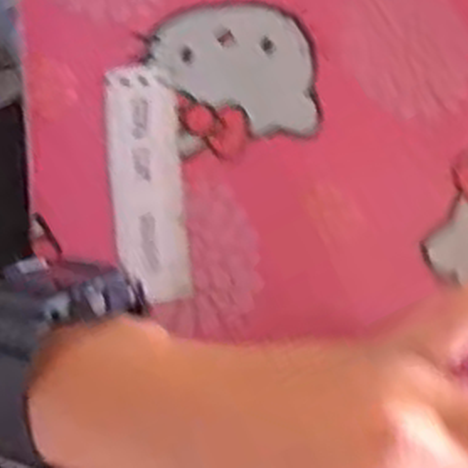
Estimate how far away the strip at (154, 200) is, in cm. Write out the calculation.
Edge pixels: (137, 65), (157, 304)
Actual size ≈ 10.7 cm
Apparent size = √((157 - 137)² + (304 - 65)²) = 240 px
Focal length ≈ 940 px
Depth = focal length · actual size / apparent size = 940 · 10.7 / 240 = 41.9 cm
